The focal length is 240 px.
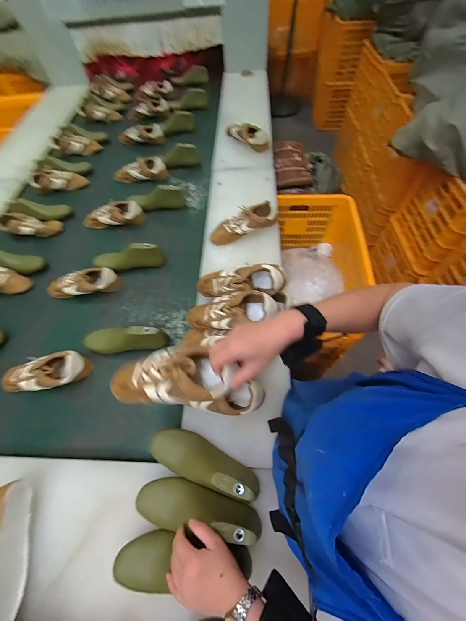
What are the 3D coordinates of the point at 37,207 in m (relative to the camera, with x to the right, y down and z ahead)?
(-0.754, -0.398, 0.942)

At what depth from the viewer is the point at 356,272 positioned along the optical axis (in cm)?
96.9

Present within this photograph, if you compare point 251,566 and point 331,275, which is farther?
point 331,275

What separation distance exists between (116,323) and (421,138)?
4.296ft

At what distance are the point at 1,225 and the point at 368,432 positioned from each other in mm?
1264

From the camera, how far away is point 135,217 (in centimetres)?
91.3

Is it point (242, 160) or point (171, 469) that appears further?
point (242, 160)

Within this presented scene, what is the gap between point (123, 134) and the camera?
1175 millimetres

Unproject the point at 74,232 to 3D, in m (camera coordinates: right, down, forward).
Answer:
(-0.610, -0.300, 0.942)

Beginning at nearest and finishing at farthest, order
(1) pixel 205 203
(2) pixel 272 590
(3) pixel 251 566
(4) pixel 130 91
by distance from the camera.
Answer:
(2) pixel 272 590, (3) pixel 251 566, (1) pixel 205 203, (4) pixel 130 91

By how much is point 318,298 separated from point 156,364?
80.8 cm

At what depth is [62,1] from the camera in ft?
4.021

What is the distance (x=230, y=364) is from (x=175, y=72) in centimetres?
212.8

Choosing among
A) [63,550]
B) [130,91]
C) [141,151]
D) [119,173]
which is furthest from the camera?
[130,91]

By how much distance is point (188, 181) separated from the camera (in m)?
1.086

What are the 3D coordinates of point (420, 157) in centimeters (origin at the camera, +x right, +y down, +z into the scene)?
(76.8, -62.4, 100.0)

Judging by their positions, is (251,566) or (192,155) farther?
(192,155)

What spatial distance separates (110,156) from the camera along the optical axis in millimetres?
1203

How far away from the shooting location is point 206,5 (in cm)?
124.6

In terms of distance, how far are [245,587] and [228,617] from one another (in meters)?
0.035

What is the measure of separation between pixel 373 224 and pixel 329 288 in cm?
87.4

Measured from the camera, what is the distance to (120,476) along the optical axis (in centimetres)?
50.5

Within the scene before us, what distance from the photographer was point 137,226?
936 mm
